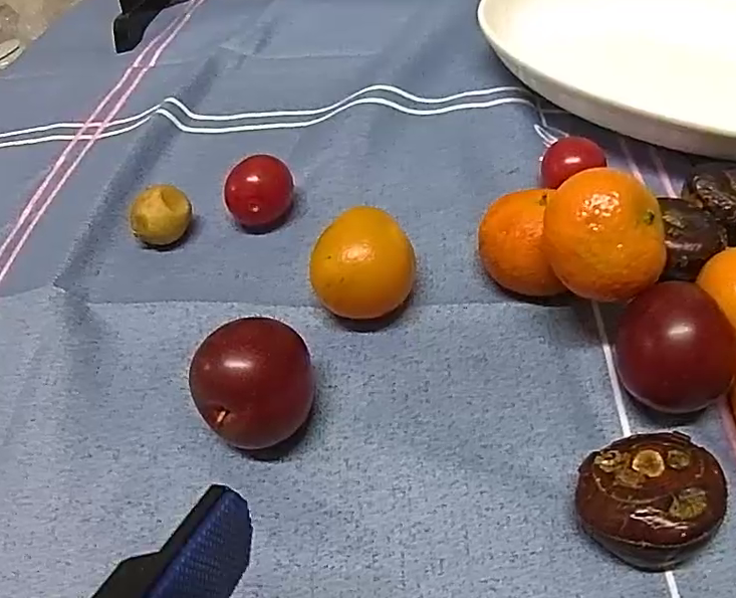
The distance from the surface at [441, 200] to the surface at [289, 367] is 12cm.
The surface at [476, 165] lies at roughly 28cm from the camera.
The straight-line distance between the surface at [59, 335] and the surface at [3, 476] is 6cm.
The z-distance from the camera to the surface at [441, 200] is 27cm.
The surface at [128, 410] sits 21cm from the camera.
